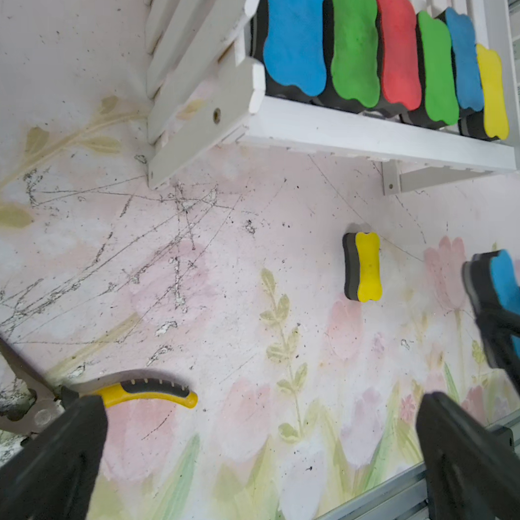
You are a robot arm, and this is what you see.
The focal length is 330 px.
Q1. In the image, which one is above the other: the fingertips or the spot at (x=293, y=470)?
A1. the fingertips

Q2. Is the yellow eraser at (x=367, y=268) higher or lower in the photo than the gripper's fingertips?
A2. higher

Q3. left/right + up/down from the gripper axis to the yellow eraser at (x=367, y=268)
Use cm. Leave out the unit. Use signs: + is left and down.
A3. -11.4, 11.4

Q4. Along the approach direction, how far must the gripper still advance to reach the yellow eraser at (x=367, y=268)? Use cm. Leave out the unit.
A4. 23.9

